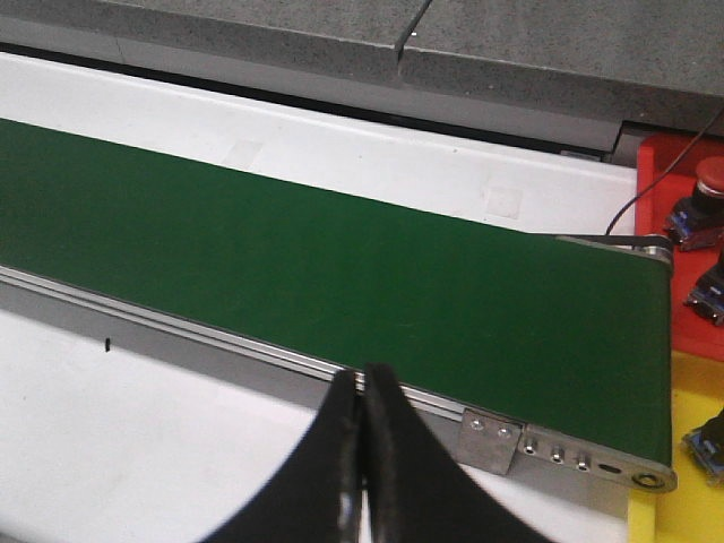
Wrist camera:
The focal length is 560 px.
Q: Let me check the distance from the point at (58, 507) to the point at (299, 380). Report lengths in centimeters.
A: About 17 cm
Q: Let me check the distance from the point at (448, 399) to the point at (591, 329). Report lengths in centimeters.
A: About 11 cm
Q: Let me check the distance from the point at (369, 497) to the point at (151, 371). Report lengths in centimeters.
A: About 37 cm
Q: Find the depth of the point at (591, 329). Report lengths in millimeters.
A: About 356 mm
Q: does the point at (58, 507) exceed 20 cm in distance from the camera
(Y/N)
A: Y
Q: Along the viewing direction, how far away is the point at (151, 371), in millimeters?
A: About 424 mm
